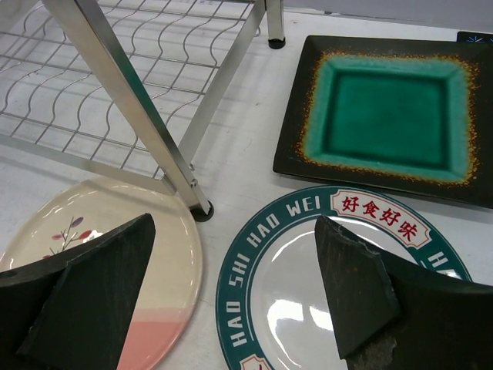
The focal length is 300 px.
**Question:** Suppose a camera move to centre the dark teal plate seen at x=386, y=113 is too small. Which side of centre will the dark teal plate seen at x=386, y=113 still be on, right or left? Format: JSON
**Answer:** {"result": "right"}

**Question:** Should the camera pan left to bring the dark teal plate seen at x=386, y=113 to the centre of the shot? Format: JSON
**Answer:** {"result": "no"}

